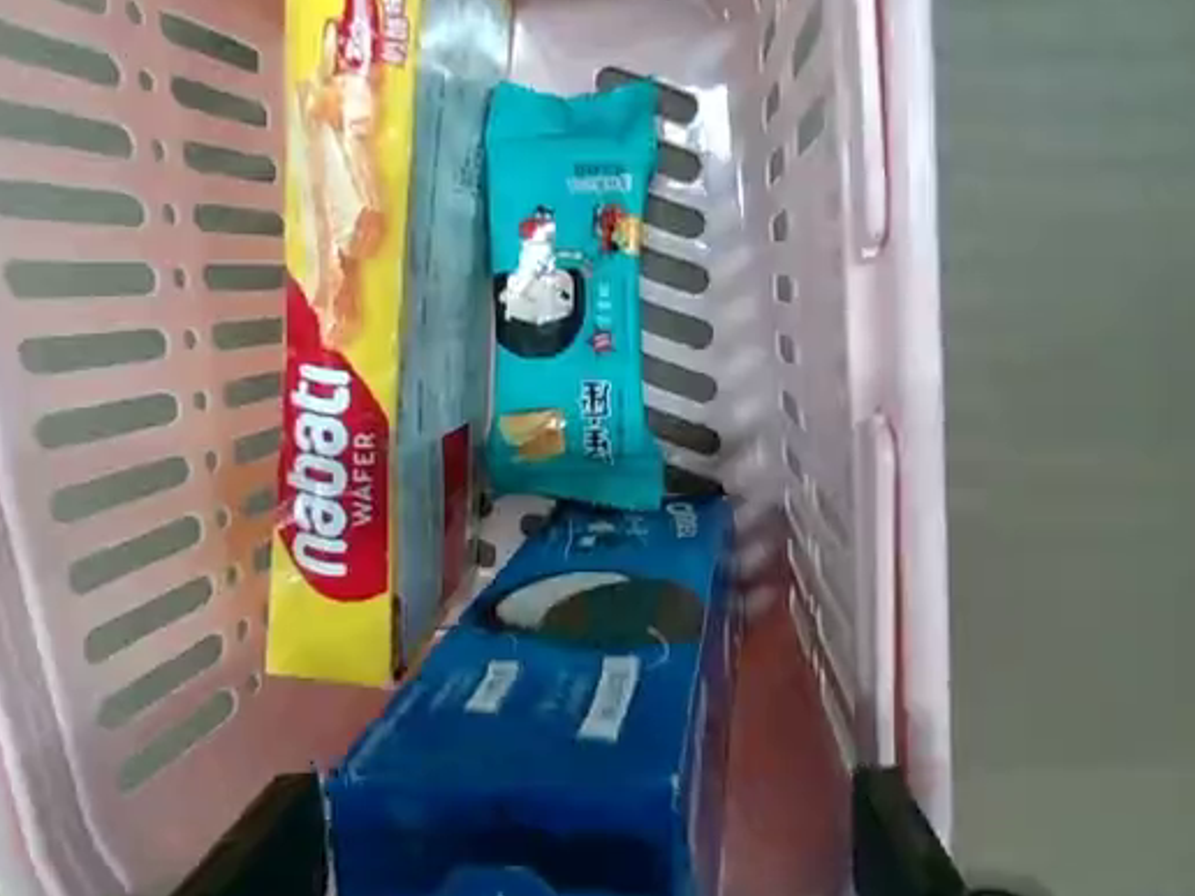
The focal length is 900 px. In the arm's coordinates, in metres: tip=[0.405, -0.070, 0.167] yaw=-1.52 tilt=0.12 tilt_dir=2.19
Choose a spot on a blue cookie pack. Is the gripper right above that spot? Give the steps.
Blue cookie pack: at (563, 762)
Going straight down, the gripper lands at: (597, 776)
Gap right in the picture ≈ -0.005 m
Gap up in the picture ≈ 0.007 m
Picture right, in the arm's axes = (cos(yaw), sin(yaw)) = (cos(-1.52), sin(-1.52)) = (0.051, -0.999)
Picture up, in the arm's axes = (-sin(yaw), cos(yaw)) = (0.999, 0.051)
Move = gap right × picture right + gap up × picture up = -0.005 × (0.051, -0.999) + 0.007 × (0.999, 0.051) = (0.007, 0.005) m
New position = tip + move = (0.405, -0.070) + (0.007, 0.005) = (0.412, -0.065) m
Length of the move = √(0.007² + 0.005²) = 0.009 m
Lined up (within 0.02 m)? 0.009 < 0.02, so yes
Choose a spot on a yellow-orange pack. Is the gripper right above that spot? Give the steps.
Yellow-orange pack: at (362, 297)
Going straight down, the gripper lands at: (597, 776)
Gap right in the picture ≈ -0.066 m
Gap up in the picture ≈ 0.082 m
Picture right, in the arm's axes = (cos(yaw), sin(yaw)) = (cos(-1.52), sin(-1.52)) = (0.051, -0.999)
Picture up, in the arm's axes = (-sin(yaw), cos(yaw)) = (0.999, 0.051)
Move = gap right × picture right + gap up × picture up = -0.066 × (0.051, -0.999) + 0.082 × (0.999, 0.051) = (0.079, 0.070) m
New position = tip + move = (0.405, -0.070) + (0.079, 0.070) = (0.484, 0.000) m
Length of the move = √(0.079² + 0.070²) = 0.106 m
Lined up (within 0.02 m)? 0.106 ≥ 0.02, so no
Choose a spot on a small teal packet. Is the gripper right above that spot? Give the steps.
Small teal packet: at (570, 297)
Going straight down, the gripper lands at: (597, 776)
Gap right in the picture ≈ -0.027 m
Gap up in the picture ≈ 0.082 m
Picture right, in the arm's axes = (cos(yaw), sin(yaw)) = (cos(-1.52), sin(-1.52)) = (0.051, -0.999)
Picture up, in the arm's axes = (-sin(yaw), cos(yaw)) = (0.999, 0.051)
Move = gap right × picture right + gap up × picture up = -0.027 × (0.051, -0.999) + 0.082 × (0.999, 0.051) = (0.081, 0.031) m
New position = tip + move = (0.405, -0.070) + (0.081, 0.031) = (0.486, -0.039) m
Length of the move = √(0.081² + 0.031²) = 0.087 m
Lined up (within 0.02 m)? 0.087 ≥ 0.02, so no
